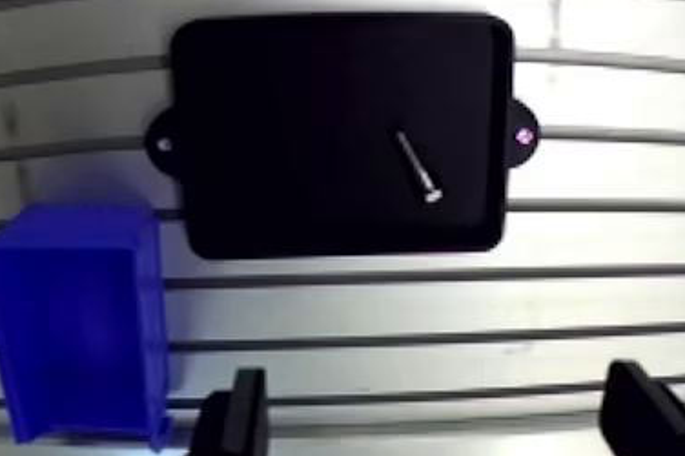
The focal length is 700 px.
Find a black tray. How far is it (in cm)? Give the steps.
Position in the image: (274, 132)
Edge pixels: (144, 141), (537, 127)
Span in the image = √((537 - 144)² + (141 - 127)²) = 393 px
Actual span ≈ 24.3 cm
Depth = focal length · actual span / span in the image = 700 · 24.3 / 393 = 43.3 cm
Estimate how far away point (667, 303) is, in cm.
48.2
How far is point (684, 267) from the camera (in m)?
0.47
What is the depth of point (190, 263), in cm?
46.3
